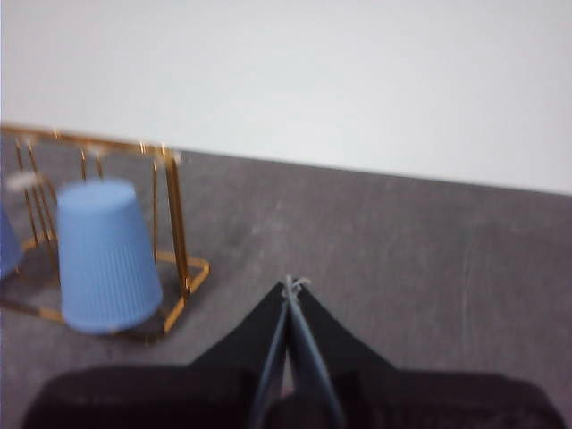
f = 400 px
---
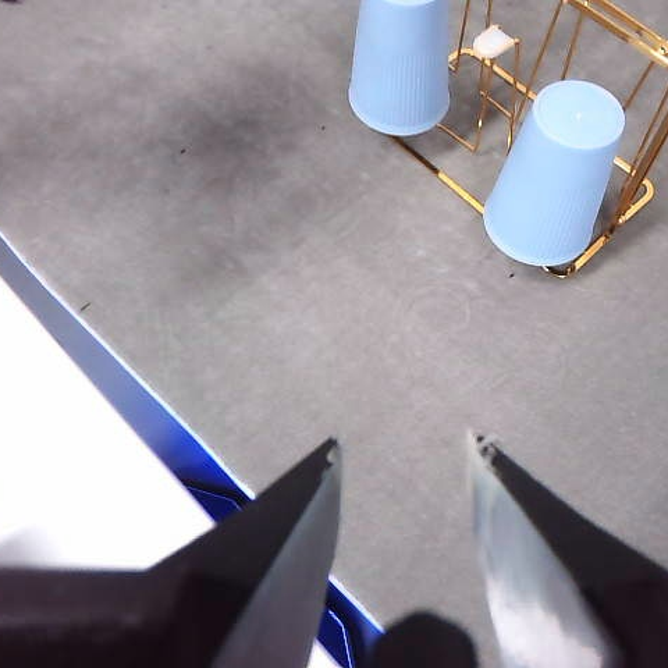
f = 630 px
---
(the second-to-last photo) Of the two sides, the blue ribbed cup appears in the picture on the left.
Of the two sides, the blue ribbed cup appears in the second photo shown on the right.
